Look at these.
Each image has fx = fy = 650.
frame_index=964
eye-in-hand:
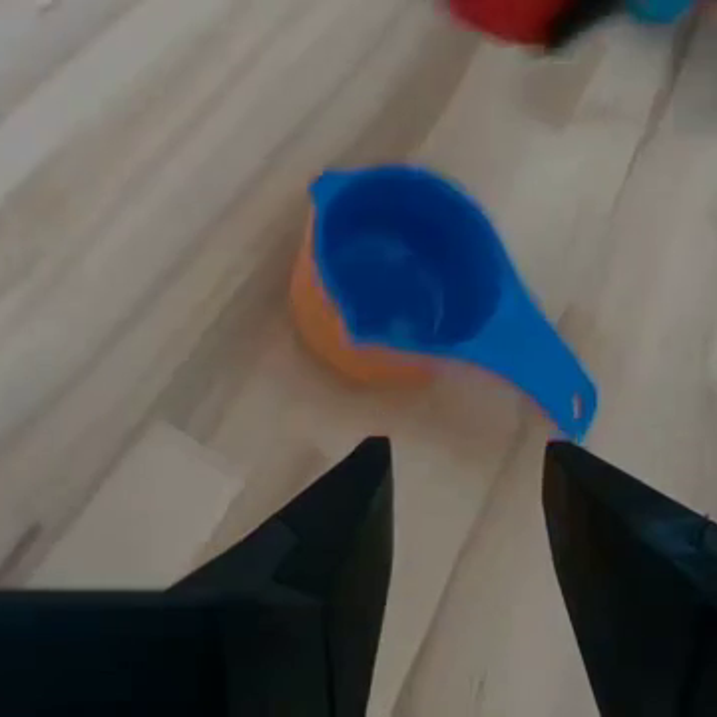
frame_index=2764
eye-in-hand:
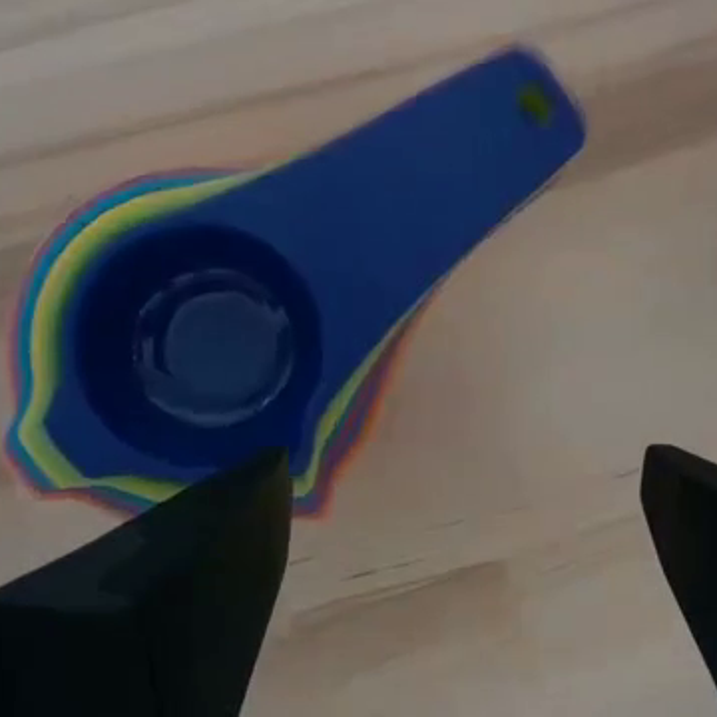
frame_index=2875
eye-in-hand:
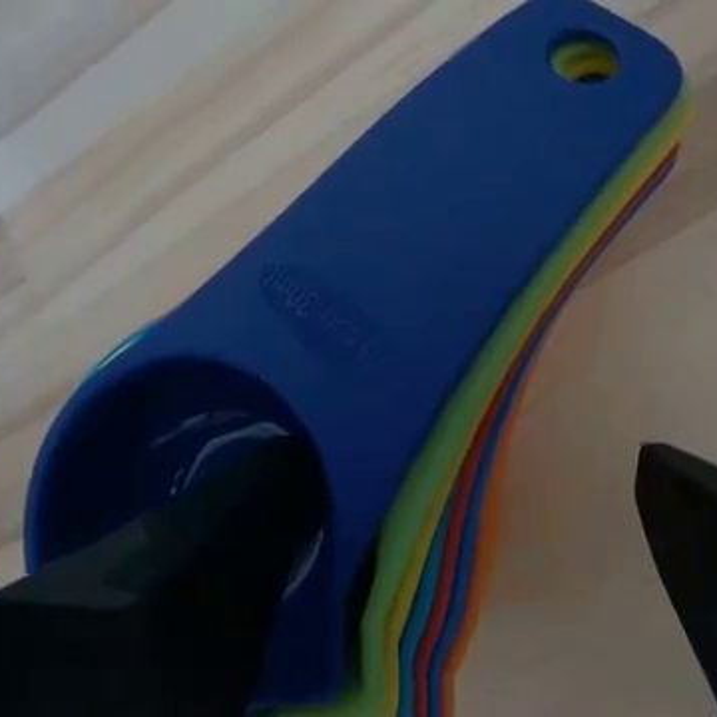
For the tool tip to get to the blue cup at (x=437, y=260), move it 1 cm to the left, 4 cm up and 1 cm back.
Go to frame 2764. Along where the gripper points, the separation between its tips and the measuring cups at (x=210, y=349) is 4 cm.
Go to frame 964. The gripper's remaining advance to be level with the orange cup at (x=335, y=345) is 15 cm.
